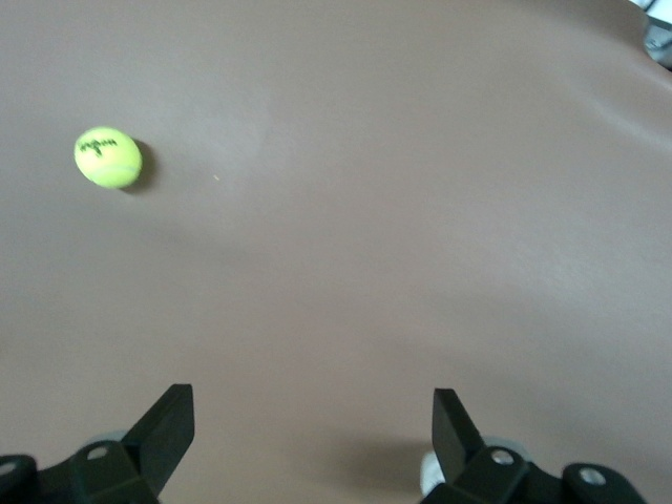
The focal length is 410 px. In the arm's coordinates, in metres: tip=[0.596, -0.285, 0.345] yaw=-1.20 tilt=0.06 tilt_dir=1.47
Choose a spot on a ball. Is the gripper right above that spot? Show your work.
Ball: at (108, 158)
Spot straight below the gripper: (346, 288)
Error right in the picture ≈ -0.264 m
Error up in the picture ≈ 0.160 m
Picture right, in the arm's axes = (cos(yaw), sin(yaw)) = (cos(-1.20), sin(-1.20)) = (0.362, -0.932)
Picture up, in the arm's axes = (-sin(yaw), cos(yaw)) = (0.932, 0.362)
Move = error right * picture right + error up * picture up = -0.264 * (0.362, -0.932) + 0.160 * (0.932, 0.362) = (0.054, 0.304) m
New position = tip + move = (0.596, -0.285) + (0.054, 0.304) = (0.650, 0.019) m
Distance to move = sqrt(0.054^2 + 0.304^2) = 0.309 m
Lined up (within 0.02 m)? 0.309 >= 0.02, so no
